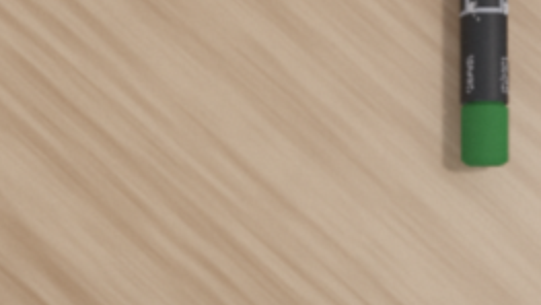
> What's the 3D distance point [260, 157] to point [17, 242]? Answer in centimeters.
5.1 cm
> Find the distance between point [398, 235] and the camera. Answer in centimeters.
19.7 cm
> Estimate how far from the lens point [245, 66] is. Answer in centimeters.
19.7 cm
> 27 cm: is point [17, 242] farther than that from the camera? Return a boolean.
false
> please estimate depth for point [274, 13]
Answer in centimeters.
19.9 cm
